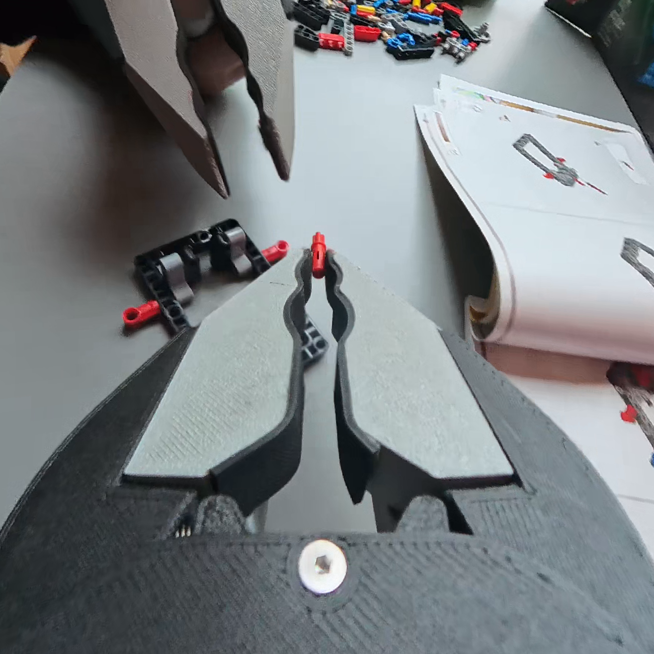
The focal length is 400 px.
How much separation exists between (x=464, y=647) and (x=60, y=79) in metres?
0.325

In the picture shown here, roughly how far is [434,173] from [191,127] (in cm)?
17.6

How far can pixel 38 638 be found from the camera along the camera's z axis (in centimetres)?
4.6

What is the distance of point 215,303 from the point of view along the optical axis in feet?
0.634

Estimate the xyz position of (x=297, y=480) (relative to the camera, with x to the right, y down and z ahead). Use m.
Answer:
(-0.012, 0.060, 0.168)

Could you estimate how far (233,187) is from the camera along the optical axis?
0.227 meters

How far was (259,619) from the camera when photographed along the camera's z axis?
0.048 metres

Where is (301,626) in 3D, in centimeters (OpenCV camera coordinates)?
(-0.3, 3.3, 4.8)

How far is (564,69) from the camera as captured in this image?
0.378 m

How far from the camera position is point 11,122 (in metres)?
0.213

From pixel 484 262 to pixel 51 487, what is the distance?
0.771ft

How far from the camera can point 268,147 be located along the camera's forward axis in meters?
0.166

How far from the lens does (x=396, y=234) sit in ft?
0.778

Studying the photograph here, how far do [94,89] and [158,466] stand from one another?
0.271 meters

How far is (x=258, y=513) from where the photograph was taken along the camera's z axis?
0.158 metres

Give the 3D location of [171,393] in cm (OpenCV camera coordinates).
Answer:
(-3.1, 1.2, 8.0)

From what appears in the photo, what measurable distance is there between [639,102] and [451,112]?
20.3cm

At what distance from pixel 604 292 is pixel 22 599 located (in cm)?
22.5
